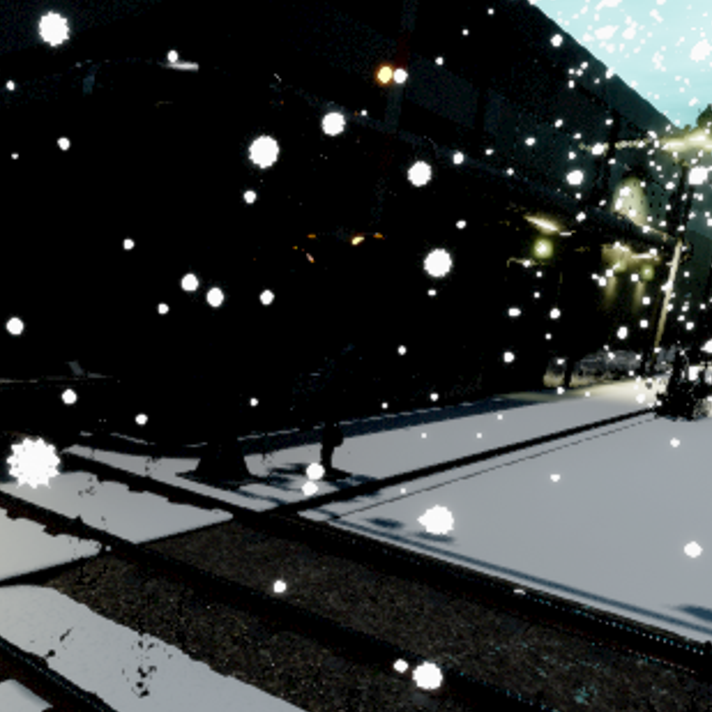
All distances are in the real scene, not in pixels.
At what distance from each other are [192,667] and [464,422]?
1489 cm

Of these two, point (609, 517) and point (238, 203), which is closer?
point (238, 203)

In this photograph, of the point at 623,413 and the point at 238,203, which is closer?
the point at 238,203

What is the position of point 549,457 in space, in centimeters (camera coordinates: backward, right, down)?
(-1766, 425, 246)

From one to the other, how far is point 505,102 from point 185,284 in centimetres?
1827

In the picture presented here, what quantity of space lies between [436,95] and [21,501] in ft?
50.9

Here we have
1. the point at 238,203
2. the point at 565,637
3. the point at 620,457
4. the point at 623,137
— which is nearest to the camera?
the point at 565,637

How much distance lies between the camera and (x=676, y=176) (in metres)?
37.4

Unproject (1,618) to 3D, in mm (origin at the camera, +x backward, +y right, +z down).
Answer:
(-5756, -3098, 2283)

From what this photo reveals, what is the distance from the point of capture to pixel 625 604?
8.74 m

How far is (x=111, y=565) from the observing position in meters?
7.38

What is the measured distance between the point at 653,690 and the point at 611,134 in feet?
91.8

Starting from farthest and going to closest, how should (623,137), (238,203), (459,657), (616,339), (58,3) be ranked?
(616,339)
(623,137)
(58,3)
(238,203)
(459,657)

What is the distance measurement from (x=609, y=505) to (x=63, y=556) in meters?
9.73

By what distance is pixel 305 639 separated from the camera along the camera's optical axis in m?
6.33

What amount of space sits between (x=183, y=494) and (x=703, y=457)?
14427 mm

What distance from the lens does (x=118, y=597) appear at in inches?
266

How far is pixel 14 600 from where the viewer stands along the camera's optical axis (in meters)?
6.27

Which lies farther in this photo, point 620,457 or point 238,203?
point 620,457

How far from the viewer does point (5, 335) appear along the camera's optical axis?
404 inches

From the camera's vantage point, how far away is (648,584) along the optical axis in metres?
9.58

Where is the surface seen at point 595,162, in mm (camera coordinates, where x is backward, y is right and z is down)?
(-31151, 8385, -6624)

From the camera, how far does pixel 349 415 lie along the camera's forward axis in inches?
747
